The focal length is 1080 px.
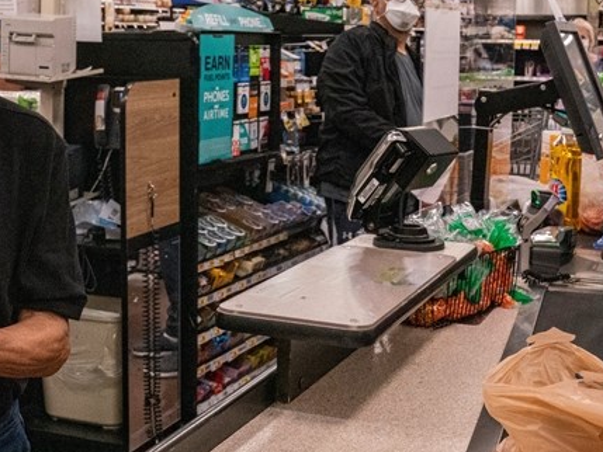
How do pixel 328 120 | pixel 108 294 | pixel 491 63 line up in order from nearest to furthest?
pixel 108 294 < pixel 328 120 < pixel 491 63

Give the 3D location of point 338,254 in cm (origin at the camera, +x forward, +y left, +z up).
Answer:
(265, -9, -7)

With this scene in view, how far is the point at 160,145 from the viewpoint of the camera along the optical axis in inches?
167

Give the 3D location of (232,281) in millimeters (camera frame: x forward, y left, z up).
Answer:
(4803, 310, -245)

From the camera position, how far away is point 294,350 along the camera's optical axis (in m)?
2.10

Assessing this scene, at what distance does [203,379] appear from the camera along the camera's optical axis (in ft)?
15.7

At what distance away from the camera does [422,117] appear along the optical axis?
5.49 meters

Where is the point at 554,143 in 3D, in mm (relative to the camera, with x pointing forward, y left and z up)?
(3481, -790, 262)

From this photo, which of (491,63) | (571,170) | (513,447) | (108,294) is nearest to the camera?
(513,447)

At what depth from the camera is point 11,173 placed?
63.6 inches

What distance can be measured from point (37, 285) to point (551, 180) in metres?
2.14

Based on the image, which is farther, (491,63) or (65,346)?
(491,63)

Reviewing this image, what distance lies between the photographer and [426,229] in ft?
8.98

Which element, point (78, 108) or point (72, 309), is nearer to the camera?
point (72, 309)

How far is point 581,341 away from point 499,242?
1.97ft

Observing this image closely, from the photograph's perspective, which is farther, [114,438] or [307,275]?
[114,438]

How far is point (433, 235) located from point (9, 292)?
55.0 inches

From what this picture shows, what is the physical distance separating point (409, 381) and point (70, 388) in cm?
237

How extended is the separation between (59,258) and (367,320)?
62 cm

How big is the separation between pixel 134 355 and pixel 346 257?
6.18 ft

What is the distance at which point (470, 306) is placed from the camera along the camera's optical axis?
276cm

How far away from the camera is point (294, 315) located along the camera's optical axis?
6.76 feet

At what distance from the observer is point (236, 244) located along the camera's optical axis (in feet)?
15.8
